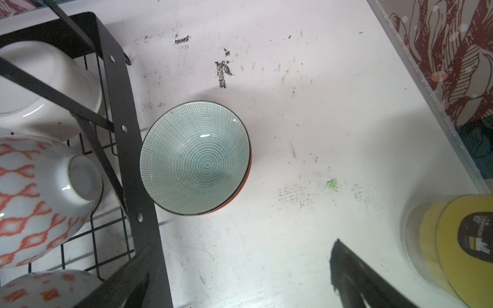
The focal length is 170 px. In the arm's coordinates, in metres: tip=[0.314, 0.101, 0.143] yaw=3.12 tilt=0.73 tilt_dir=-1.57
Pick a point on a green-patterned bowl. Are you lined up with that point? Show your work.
Green-patterned bowl: at (196, 152)
Where the gripper would land if lowered vertically: (246, 222)
Gap right in the image ≈ -0.059 m
Gap up in the image ≈ 0.078 m
Image right, in the arm's axes = (cos(yaw), sin(yaw)) = (cos(3.12), sin(3.12)) = (-1.000, 0.022)
Image up, in the arm's axes = (-sin(yaw), cos(yaw)) = (-0.022, -1.000)
Move = gap right × image right + gap up × image up = -0.059 × (-1.000, 0.022) + 0.078 × (-0.022, -1.000) = (0.057, -0.079) m
Target = tip + move = (0.314, 0.101) + (0.057, -0.079) = (0.371, 0.022) m
Distance to move = √(0.057² + (-0.079)²) = 0.097 m
Lined up (within 0.02 m)? 0.097 ≥ 0.02, so no
